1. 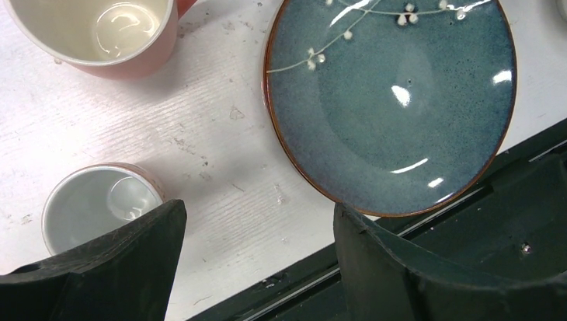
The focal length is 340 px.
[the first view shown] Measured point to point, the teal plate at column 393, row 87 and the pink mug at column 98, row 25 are 24 centimetres apart.
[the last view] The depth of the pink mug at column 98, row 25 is 26 centimetres.
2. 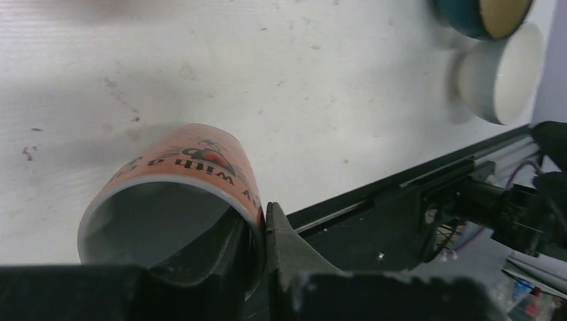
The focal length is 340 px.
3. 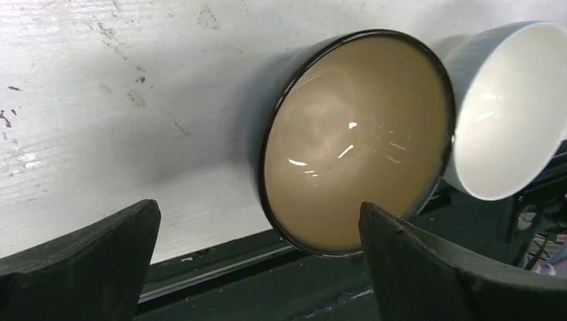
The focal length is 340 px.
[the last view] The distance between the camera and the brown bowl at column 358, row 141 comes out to 24 centimetres.
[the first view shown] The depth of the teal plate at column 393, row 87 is 28 centimetres.
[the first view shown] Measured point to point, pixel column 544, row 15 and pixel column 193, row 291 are 45 centimetres apart.
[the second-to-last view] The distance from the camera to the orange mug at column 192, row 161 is 13 centimetres.
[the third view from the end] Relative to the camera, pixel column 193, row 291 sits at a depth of 29 centimetres.
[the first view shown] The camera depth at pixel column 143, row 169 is 27 centimetres.
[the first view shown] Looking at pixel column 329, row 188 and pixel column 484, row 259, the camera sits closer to pixel column 329, row 188.
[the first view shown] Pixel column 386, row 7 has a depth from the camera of 27 centimetres.
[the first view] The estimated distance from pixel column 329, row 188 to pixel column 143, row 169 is 15 centimetres.
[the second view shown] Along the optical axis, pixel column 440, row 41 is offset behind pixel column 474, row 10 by 8 centimetres.
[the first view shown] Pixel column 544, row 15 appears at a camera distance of 36 centimetres.
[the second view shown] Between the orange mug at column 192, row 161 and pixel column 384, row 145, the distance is 31 centimetres.
